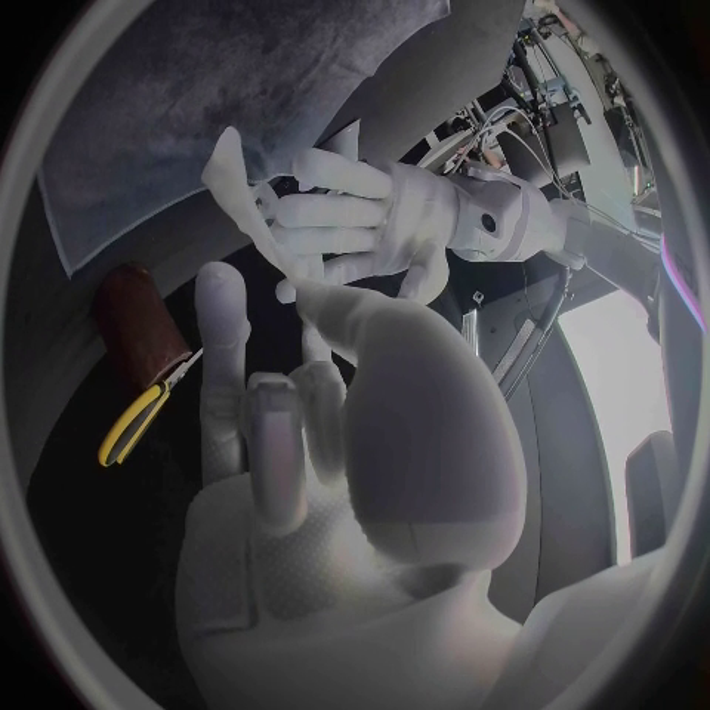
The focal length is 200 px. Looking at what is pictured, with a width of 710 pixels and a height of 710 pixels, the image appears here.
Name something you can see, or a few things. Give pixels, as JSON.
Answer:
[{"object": "sheet mask", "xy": [230, 161]}, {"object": "scissors", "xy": [142, 416]}, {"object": "mat", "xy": [194, 89]}]

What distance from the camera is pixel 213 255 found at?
28.3 centimetres

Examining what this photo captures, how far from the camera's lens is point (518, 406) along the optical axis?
135.8 cm

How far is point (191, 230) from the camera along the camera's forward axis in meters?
0.191

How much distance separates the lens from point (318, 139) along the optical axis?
232 mm

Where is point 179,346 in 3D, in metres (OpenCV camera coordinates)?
(-0.182, -0.007, 0.165)

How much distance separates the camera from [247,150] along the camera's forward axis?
6.09 inches

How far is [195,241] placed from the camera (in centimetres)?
21.7

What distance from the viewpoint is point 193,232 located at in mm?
197

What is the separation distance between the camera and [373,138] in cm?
32.6
